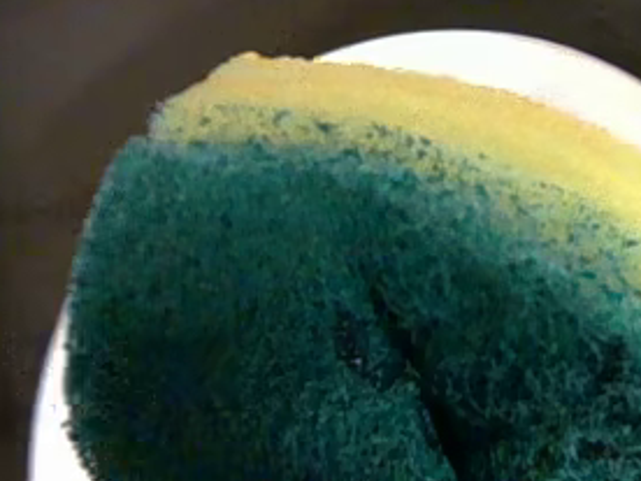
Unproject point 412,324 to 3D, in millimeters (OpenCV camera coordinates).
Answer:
(8, 7, 66)

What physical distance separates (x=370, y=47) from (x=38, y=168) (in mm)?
75

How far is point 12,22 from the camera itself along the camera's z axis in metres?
0.170

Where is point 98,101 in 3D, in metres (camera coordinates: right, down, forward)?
(-0.045, -0.029, 0.173)

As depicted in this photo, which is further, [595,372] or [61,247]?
[61,247]

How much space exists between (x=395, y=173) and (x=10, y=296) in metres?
0.127

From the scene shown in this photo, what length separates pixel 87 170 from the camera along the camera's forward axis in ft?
0.565

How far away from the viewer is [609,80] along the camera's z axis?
18.3cm

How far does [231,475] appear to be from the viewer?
7.4cm

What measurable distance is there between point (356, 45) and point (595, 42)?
6.5 centimetres

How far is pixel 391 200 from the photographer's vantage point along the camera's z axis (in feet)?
0.211

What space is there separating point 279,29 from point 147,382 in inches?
4.77

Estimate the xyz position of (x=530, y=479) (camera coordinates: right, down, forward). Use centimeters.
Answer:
(1.9, 2.2, 6.6)

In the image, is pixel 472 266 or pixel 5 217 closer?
pixel 472 266

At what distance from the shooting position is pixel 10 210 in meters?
0.170

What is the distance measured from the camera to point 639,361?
59mm

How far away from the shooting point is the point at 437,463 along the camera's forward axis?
67mm

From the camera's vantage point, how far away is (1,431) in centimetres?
16.9

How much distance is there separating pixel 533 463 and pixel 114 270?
0.140ft

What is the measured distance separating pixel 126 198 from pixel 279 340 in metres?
0.019

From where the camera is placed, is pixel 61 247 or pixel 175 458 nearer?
pixel 175 458
